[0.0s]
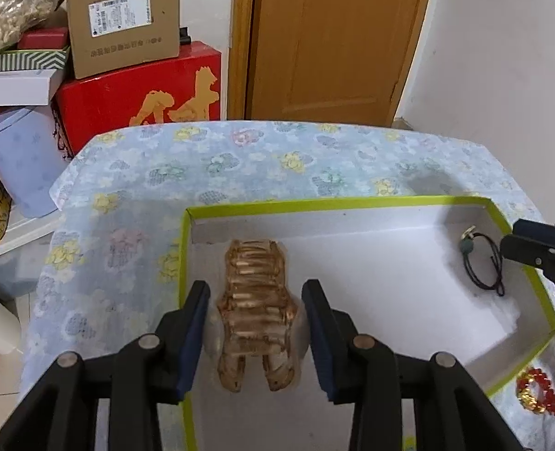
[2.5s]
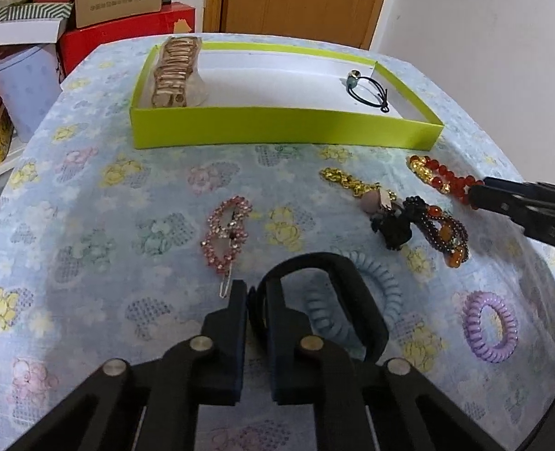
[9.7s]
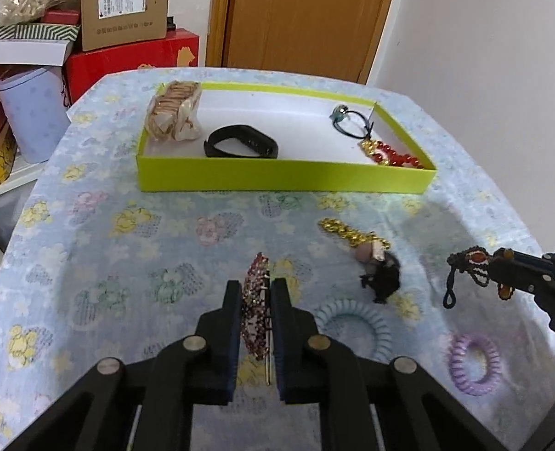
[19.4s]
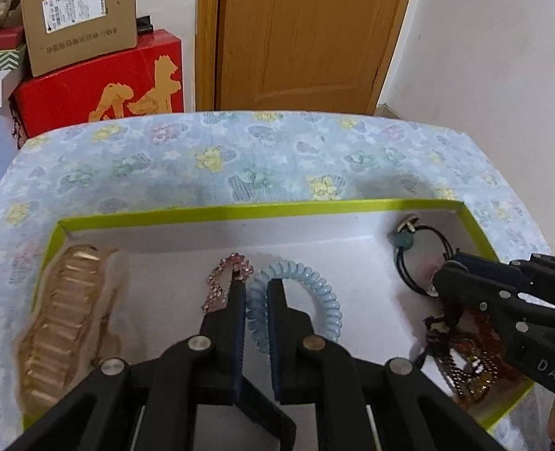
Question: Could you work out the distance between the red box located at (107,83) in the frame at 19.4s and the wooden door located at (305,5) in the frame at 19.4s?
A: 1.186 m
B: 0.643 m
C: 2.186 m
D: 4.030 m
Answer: B

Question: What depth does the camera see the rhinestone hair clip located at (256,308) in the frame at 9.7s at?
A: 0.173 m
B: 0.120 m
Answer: B

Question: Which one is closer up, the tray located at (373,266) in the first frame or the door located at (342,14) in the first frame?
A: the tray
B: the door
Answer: A

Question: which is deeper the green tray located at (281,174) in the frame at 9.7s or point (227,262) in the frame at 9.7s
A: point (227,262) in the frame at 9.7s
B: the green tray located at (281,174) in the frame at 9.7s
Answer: B

